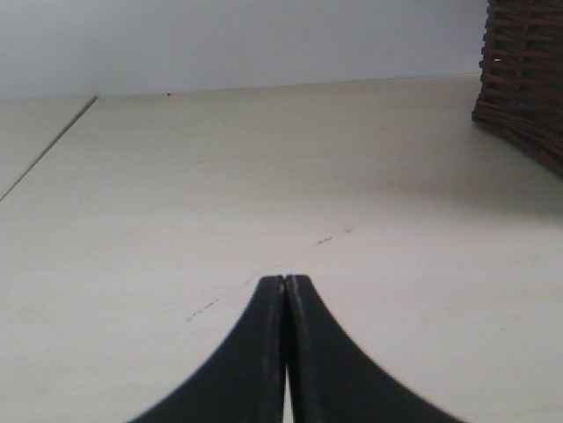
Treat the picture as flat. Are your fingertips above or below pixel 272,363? above
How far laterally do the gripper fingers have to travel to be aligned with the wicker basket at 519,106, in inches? right by 9.5 in
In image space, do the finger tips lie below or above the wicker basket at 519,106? below
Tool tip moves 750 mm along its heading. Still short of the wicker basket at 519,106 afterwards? nope
